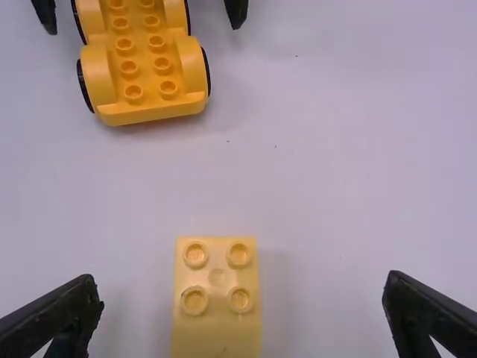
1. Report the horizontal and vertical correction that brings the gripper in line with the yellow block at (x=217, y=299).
Left: 0.9 cm, down: 0.9 cm
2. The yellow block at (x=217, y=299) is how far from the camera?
Approximately 10.3 cm
